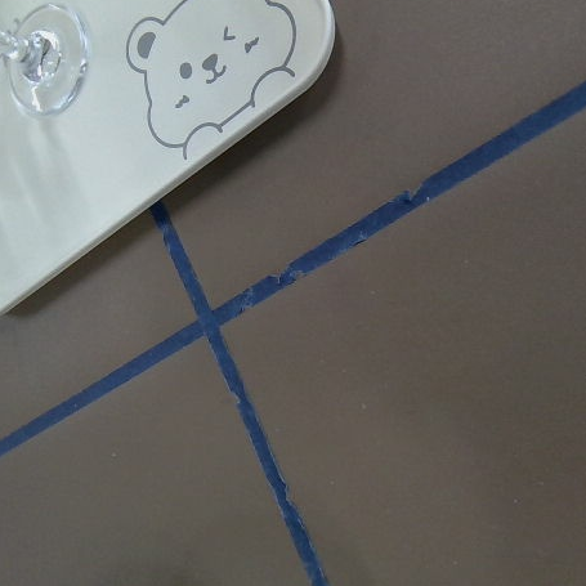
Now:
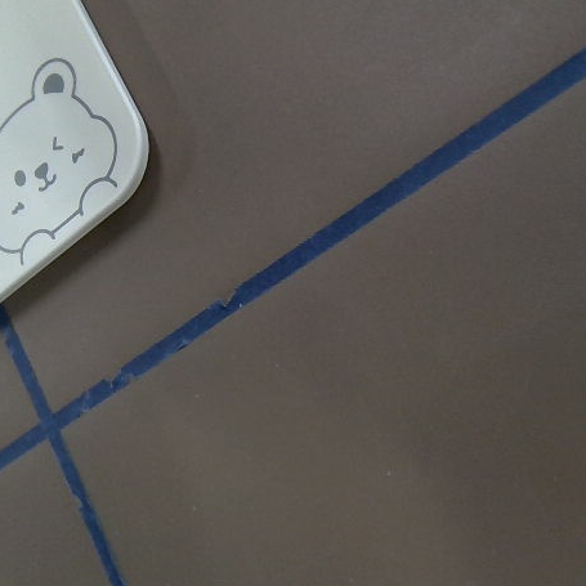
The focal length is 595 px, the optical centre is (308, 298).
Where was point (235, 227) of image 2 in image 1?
[425, 116]
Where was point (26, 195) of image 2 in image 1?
[192, 87]
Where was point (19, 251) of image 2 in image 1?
[183, 146]
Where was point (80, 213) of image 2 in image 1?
[252, 104]
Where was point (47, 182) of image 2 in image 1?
[215, 73]
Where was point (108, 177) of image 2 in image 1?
[285, 66]
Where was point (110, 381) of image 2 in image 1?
[276, 278]
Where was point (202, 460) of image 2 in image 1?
[376, 358]
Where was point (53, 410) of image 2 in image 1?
[212, 306]
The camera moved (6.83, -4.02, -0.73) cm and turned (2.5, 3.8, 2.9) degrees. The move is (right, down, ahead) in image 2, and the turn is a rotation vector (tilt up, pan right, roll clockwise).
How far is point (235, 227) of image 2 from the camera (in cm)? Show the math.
In image 1: (425, 116)
Lens distortion: small
Corrected for the turn = (425, 116) rotated by (-2.5, -3.8, -2.9) degrees = (375, 141)
Shift in x = 375 − 235 = 140 px
Pixels from centre = 375 − 308 = 67 px
Depth = (focal length × move right − pixels from centre × move ahead) / shift = (595 × 6.83 − 67 × (-0.73)) / 140 = (4063.85 − (-48.91)) / 140 = 4112.76 / 140 = 29.4 cm
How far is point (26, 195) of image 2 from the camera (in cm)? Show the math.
In image 1: (192, 87)
Lens distortion: small
Corrected for the turn = (192, 87) rotated by (-2.5, -3.8, -2.9) degrees = (142, 120)
Shift in x = 142 − 26 = 116 px
Pixels from centre = 142 − 308 = -166 px
Depth = (focal length × move right − pixels from centre × move ahead) / shift = (595 × 6.83 − (-166) × (-0.73)) / 116 = (4063.85 − 121.18) / 116 = 3942.67 / 116 = 34.0 cm
